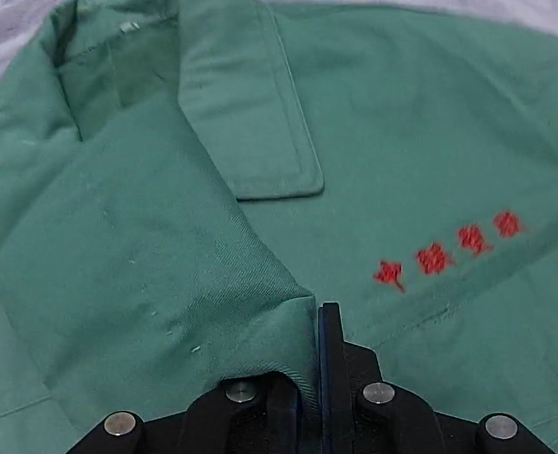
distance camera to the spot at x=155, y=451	5.8 cm
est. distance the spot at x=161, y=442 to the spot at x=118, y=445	0.8 cm
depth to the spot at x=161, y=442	6.0 cm
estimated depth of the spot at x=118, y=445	5.6 cm
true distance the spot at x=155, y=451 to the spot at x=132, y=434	0.5 cm
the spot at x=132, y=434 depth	5.9 cm
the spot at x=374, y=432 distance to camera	6.3 cm
